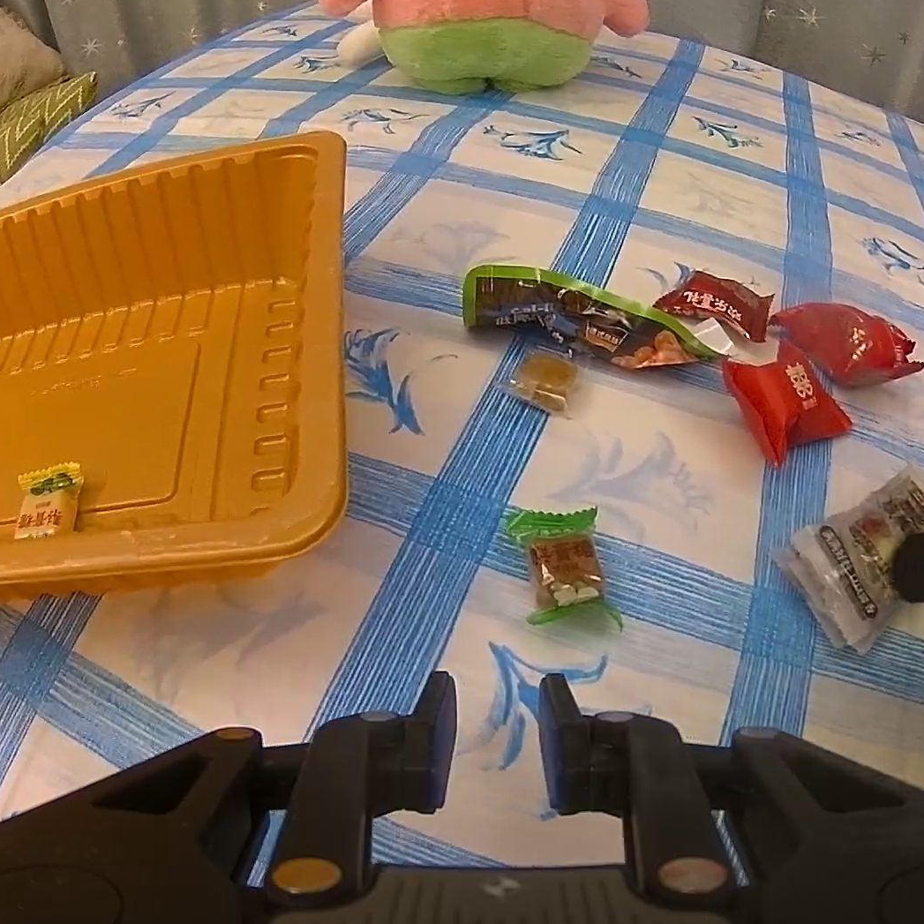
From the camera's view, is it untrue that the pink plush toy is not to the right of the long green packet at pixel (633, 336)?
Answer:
no
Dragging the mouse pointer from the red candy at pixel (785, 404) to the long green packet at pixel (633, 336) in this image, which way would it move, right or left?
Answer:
left
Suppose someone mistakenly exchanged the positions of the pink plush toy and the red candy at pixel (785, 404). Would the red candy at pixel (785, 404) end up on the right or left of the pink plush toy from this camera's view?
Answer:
left
